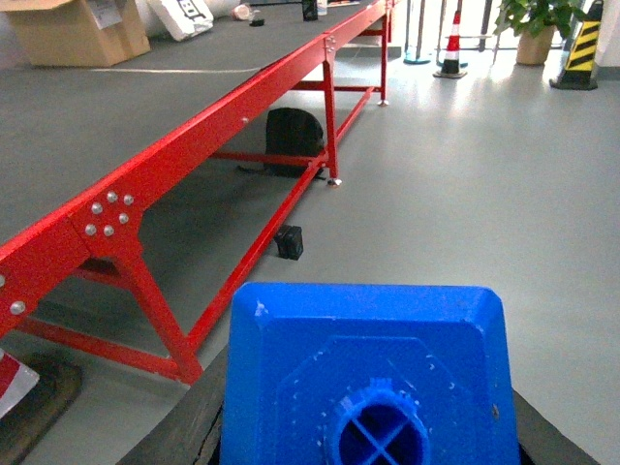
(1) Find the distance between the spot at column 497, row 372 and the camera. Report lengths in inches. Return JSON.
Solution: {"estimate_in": 2.5}
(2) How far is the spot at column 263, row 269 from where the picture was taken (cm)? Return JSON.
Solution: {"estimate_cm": 170.4}
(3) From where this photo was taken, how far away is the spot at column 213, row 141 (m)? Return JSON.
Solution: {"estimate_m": 1.024}
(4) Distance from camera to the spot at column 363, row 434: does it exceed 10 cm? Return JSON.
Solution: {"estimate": false}
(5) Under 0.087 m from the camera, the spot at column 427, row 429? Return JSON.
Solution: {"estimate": true}
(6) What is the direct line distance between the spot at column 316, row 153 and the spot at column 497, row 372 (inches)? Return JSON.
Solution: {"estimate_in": 87.7}
